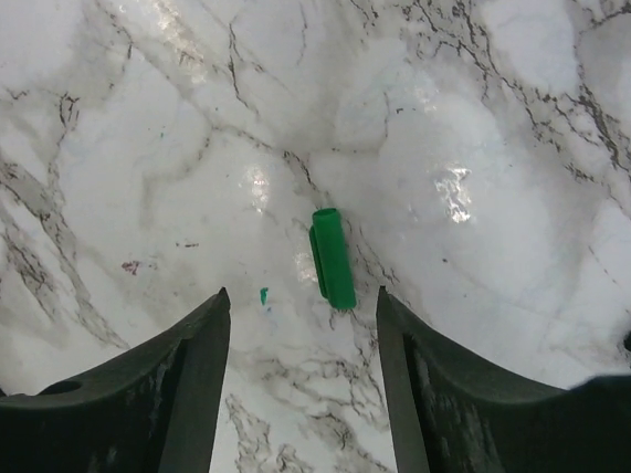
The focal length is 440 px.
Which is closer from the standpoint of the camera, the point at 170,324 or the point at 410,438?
the point at 410,438

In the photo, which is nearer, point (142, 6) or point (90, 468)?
point (90, 468)

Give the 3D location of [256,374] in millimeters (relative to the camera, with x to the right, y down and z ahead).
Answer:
(-28, 67, 210)

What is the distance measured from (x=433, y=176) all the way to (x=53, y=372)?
21.0 centimetres

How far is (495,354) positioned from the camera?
0.194m

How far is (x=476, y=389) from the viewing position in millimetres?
68

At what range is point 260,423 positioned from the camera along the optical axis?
22.1 centimetres

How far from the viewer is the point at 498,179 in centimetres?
16.6

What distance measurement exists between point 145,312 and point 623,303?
8.33 inches

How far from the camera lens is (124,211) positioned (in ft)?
0.606

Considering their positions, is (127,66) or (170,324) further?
(170,324)

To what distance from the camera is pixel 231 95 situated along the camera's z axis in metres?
0.164

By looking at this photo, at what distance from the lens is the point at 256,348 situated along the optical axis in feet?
0.671

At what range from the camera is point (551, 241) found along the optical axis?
17.3 cm

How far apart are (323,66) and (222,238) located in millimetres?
80

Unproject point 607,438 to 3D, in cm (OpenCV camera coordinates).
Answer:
(2.4, 1.6, 3.4)

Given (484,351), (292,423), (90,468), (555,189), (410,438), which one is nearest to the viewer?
(90,468)

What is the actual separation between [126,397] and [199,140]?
0.394ft

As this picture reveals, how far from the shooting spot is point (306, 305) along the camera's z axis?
0.635 feet

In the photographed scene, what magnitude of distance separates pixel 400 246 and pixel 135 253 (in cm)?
11.5

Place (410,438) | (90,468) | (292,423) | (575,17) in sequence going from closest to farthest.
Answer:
(90,468)
(410,438)
(575,17)
(292,423)

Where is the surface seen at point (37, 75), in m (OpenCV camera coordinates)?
(-0.107, -0.062, 0.167)

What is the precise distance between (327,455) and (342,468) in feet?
0.037
